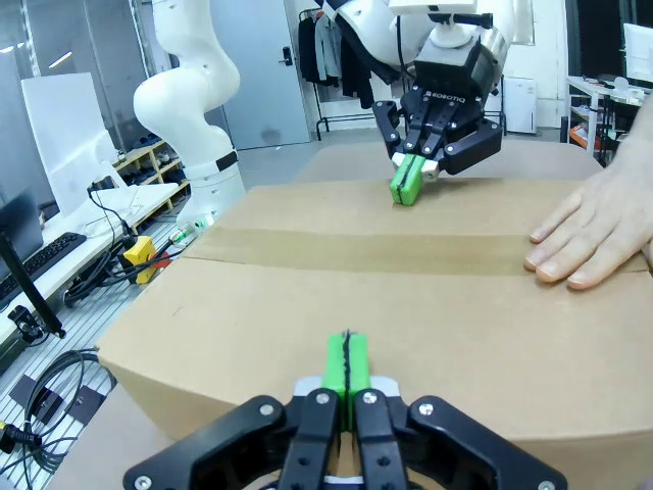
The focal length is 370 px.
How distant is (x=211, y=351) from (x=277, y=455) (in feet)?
0.33

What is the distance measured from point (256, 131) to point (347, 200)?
3.88 meters

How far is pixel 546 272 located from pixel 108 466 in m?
0.35

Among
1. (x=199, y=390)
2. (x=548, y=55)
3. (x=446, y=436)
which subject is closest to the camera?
(x=446, y=436)

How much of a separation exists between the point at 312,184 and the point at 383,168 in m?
0.31

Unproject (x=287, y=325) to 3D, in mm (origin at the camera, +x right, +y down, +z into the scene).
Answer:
(-22, 39, 196)

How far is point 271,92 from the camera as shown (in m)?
3.57

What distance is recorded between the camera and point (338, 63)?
3.42m

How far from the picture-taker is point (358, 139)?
3.63 meters

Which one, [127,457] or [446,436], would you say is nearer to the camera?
[446,436]

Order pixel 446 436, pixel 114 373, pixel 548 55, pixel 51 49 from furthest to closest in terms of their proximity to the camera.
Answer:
pixel 548 55, pixel 51 49, pixel 114 373, pixel 446 436

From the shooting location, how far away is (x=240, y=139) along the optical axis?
155.96 inches

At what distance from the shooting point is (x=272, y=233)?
287mm

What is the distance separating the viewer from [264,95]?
360.3 centimetres

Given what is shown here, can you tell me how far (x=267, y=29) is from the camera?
3176mm

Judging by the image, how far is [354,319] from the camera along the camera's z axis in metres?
0.19

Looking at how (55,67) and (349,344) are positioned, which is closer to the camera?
(349,344)

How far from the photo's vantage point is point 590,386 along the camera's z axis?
124 mm

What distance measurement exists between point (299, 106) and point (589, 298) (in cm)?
383.3

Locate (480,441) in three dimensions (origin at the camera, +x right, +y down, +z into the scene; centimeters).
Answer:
(4.1, 5.0, 8.2)

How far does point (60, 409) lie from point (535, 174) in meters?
0.89

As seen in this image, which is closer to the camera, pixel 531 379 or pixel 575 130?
pixel 531 379

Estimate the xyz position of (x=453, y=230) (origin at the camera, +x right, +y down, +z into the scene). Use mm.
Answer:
(90, -17, 249)
